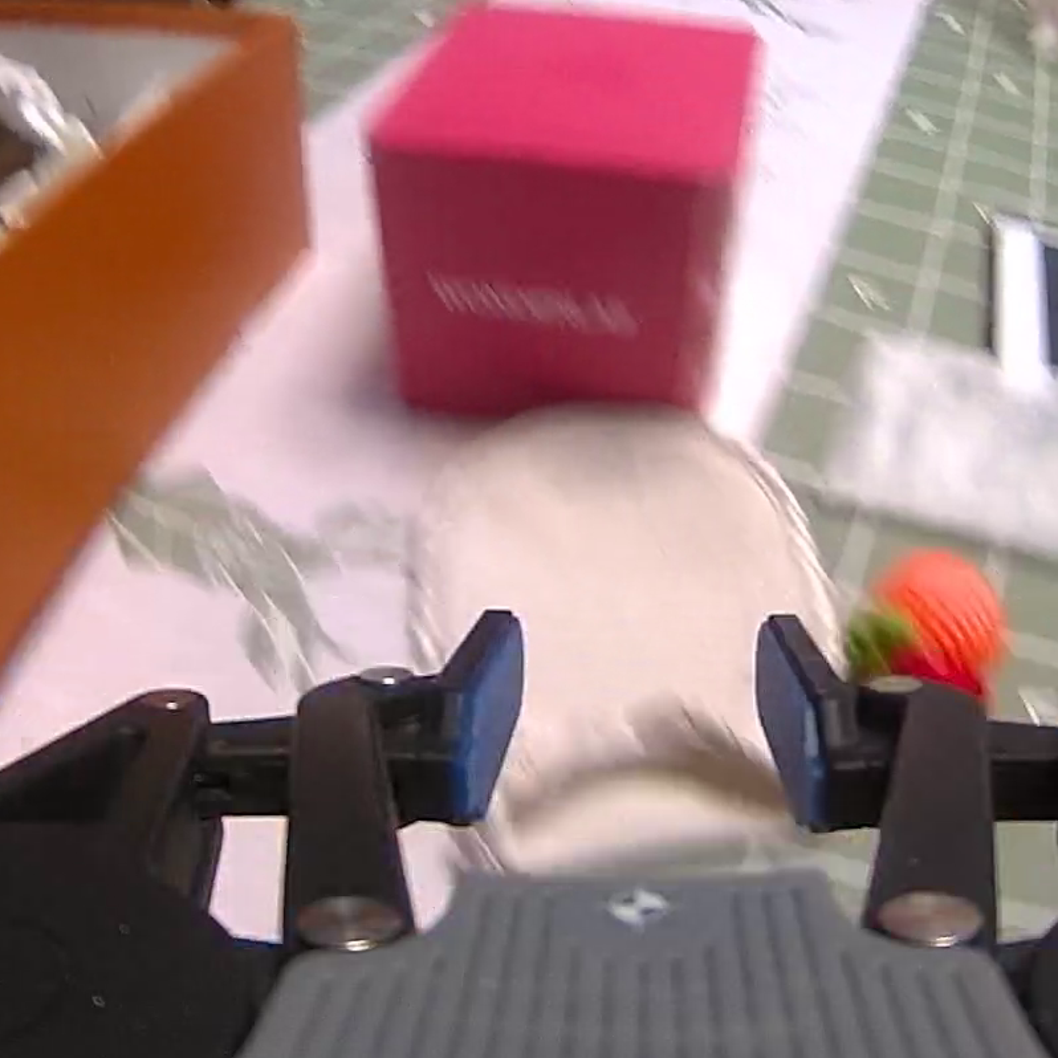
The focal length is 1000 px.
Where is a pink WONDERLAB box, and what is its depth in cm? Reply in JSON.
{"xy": [558, 162], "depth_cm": 28.9}
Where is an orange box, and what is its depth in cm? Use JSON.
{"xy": [35, 371], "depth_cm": 26.3}
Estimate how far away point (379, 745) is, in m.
0.089
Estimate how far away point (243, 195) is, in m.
0.370
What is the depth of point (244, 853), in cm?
24.5
